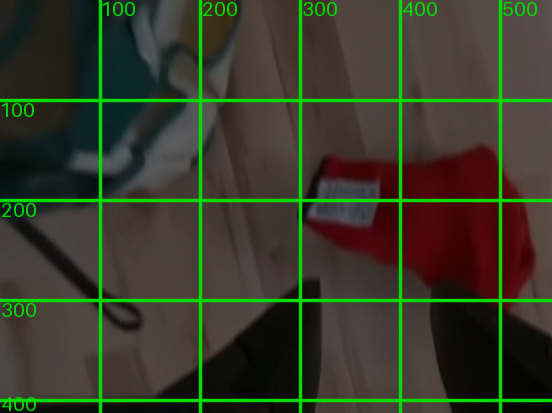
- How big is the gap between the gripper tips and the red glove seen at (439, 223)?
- 0.15 m
